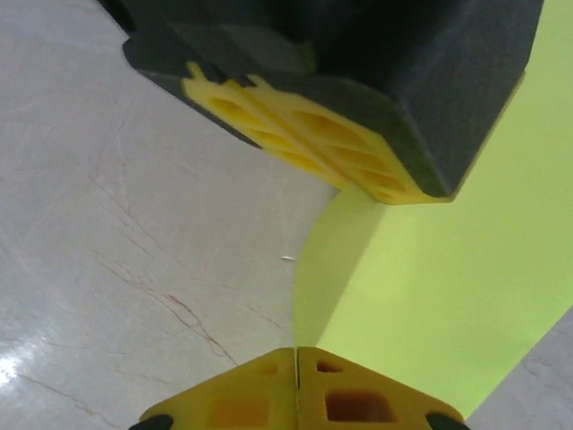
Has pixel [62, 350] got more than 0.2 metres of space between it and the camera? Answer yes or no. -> no
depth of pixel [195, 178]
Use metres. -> 0.131 metres
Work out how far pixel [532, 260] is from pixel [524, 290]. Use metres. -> 0.011 metres
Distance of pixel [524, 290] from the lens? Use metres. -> 0.137 metres
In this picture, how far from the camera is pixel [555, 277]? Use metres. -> 0.139 metres
